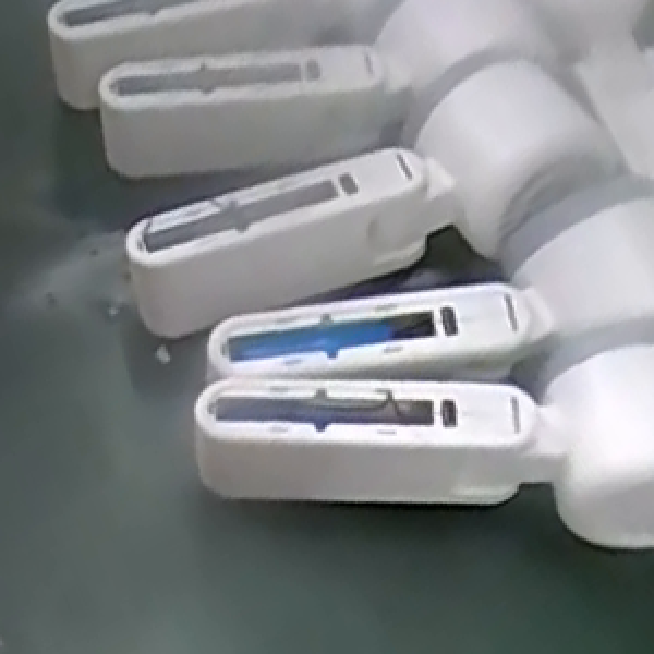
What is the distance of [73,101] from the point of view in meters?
0.485

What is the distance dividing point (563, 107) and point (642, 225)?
50 millimetres

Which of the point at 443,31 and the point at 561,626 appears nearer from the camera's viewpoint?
the point at 561,626

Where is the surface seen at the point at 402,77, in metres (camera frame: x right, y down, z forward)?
(0.027, -0.090, 0.481)

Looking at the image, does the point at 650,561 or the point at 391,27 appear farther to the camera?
the point at 391,27

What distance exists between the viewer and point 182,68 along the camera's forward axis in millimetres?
464

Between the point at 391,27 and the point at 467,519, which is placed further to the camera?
the point at 391,27

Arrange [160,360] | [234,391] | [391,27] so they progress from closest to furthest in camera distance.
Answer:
[234,391]
[160,360]
[391,27]

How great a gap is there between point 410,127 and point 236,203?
0.226 feet

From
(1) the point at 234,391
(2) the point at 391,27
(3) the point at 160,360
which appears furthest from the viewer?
(2) the point at 391,27

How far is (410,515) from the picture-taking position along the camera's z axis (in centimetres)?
42.0

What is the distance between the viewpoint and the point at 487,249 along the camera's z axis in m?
0.454

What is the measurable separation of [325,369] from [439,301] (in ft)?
0.140

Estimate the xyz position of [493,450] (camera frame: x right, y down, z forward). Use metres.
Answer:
(0.050, 0.037, 0.395)

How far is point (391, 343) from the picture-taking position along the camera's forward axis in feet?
1.332

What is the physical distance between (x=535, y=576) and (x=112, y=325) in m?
0.161

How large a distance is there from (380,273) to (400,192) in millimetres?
36

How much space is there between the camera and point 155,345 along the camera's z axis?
1.445 feet

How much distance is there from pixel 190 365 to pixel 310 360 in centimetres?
5.8

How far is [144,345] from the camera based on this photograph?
439 millimetres

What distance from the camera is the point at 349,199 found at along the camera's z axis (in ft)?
1.411

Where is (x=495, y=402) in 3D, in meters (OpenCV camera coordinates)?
(0.050, 0.023, 0.394)

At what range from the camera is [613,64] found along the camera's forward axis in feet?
1.616
